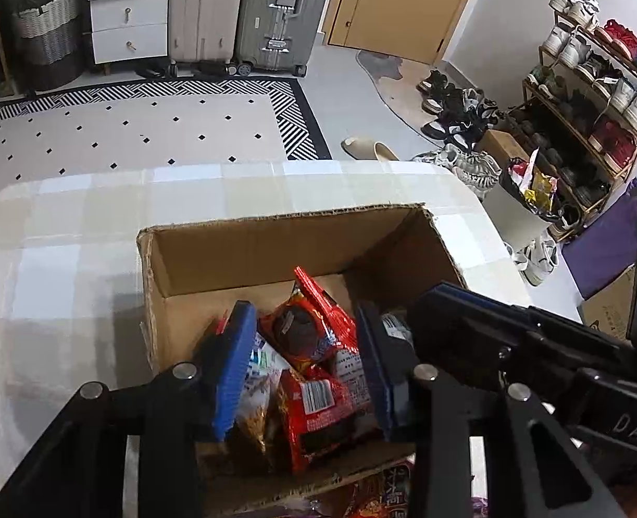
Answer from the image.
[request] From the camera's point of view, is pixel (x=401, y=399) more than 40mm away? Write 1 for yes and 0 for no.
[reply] 1
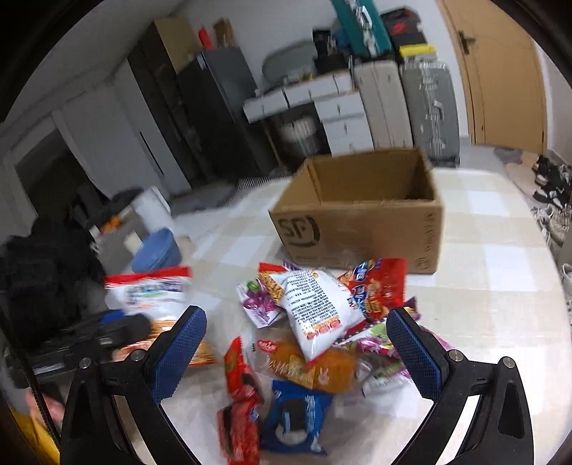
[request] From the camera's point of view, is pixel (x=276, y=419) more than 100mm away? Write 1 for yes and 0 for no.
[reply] 1
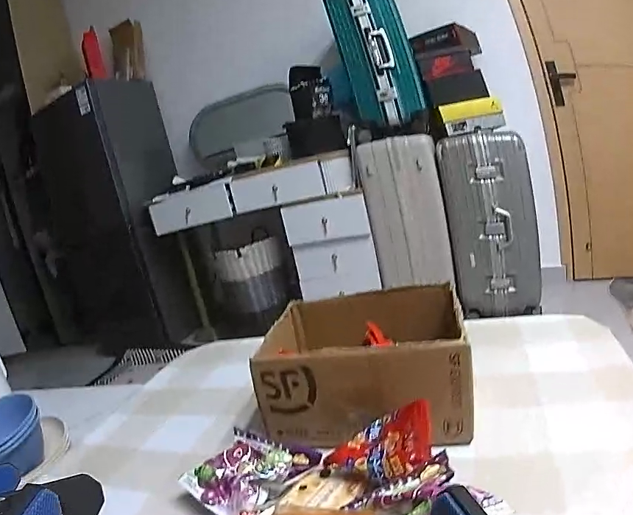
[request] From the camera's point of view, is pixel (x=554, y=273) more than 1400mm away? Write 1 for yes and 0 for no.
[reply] 1
